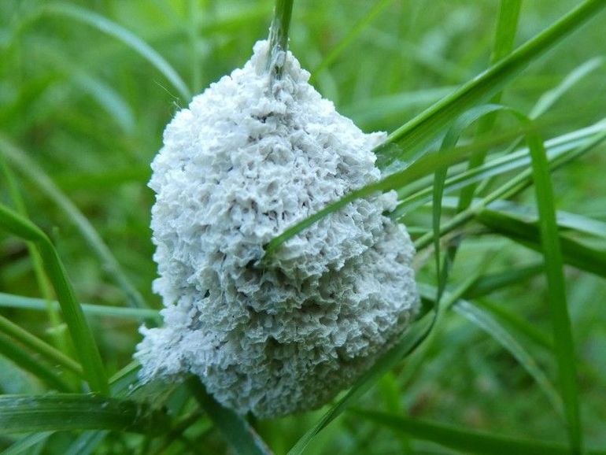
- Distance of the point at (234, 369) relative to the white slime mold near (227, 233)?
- 0.9 in or so.
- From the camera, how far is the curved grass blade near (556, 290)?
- 5.7 in from the camera.
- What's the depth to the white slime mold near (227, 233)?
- I'd estimate 5.1 in.
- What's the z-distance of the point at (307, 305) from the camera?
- Its depth is about 5.4 in.
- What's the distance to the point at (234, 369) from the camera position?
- 5.6 in, roughly.
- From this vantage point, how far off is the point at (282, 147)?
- About 5.2 in.
